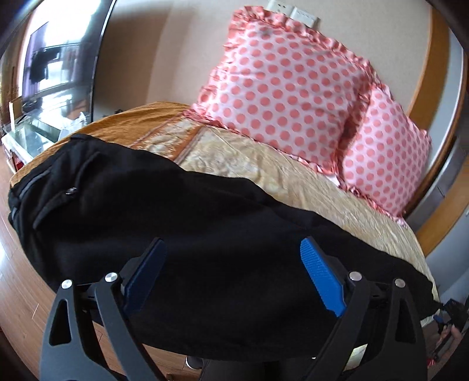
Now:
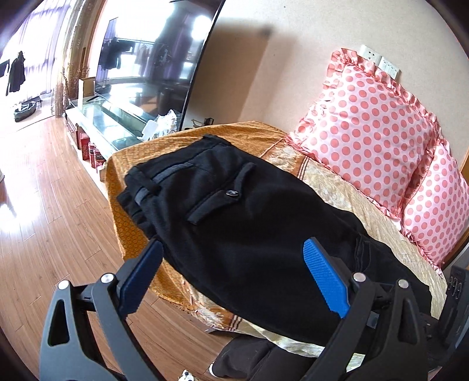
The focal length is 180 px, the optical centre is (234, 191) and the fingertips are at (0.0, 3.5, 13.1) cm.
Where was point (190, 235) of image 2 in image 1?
[34, 241]
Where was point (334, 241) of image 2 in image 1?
[211, 218]
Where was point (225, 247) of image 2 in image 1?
[61, 247]
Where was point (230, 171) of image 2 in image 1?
[77, 167]
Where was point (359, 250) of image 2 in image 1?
[255, 223]
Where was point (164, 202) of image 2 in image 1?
[21, 216]
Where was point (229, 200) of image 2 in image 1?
[64, 200]
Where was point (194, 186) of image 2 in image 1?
[43, 193]
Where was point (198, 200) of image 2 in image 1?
[42, 207]
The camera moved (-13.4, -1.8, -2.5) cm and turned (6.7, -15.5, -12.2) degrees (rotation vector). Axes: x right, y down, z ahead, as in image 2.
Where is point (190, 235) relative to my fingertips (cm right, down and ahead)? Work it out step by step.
Match in image 1: (34, 241)
Lens distortion: too large to triangulate
Depth: about 15.5 cm
Right of the camera: about -4.0 cm
Down from the camera: about 4.0 cm
Offset = (right, down, depth) - fingertips = (-4.0, 4.0, 15.5) - (0.0, 3.5, 13.1) = (-4.0, 0.5, 2.4) cm
Is that point where the fingertips would close? no
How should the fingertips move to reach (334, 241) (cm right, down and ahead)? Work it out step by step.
Match in image 1: (211, 218)
Lens distortion: too large to triangulate
Depth: about 23.1 cm
Right of the camera: about 15.0 cm
Down from the camera: about 7.4 cm
Offset = (right, down, depth) - fingertips = (15.0, 7.4, 23.1) - (0.0, 3.5, 13.1) = (15.0, 3.9, 10.0) cm
Is that point where the fingertips would close? no
